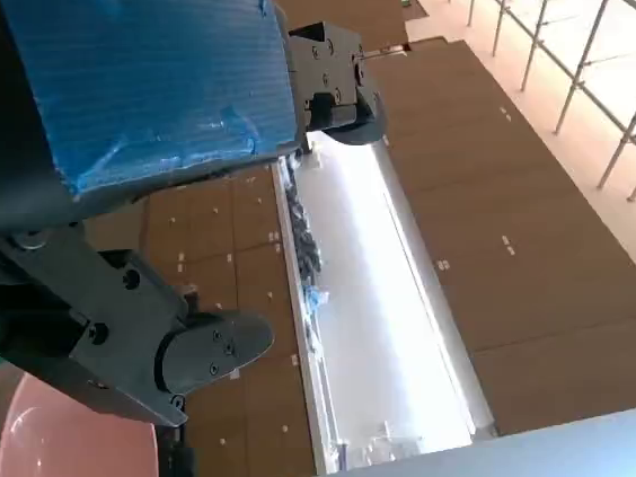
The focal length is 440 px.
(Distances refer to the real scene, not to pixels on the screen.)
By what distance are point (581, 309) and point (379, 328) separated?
100.7cm

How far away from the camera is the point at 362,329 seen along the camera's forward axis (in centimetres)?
252.8

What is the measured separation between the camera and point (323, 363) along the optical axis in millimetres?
2418

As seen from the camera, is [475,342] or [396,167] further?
[396,167]

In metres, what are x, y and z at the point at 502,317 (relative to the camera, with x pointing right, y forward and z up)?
(0.862, 2.064, -0.370)

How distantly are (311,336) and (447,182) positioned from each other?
125.3 centimetres

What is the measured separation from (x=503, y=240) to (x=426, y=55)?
206.0 cm

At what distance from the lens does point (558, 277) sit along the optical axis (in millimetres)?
2155

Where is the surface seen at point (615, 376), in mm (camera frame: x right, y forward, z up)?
(1224, 1807, -568)

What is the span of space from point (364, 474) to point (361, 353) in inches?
56.01

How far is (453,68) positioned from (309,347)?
8.542 ft

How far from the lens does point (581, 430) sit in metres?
1.021

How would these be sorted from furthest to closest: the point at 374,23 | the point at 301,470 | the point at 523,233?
the point at 374,23 > the point at 523,233 > the point at 301,470

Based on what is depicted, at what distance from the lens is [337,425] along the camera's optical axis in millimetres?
2205

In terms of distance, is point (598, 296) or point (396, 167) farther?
point (396, 167)

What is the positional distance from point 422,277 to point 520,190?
81.0 cm

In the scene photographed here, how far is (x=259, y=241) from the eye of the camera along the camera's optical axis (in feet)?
8.160

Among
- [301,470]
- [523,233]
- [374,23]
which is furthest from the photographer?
[374,23]

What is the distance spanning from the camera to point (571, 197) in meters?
2.475

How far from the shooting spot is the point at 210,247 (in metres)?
2.500

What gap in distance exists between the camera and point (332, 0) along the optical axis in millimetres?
4407

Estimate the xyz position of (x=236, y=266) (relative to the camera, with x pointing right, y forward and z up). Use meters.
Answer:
(-0.443, 2.391, -0.154)

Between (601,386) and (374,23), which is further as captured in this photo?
(374,23)
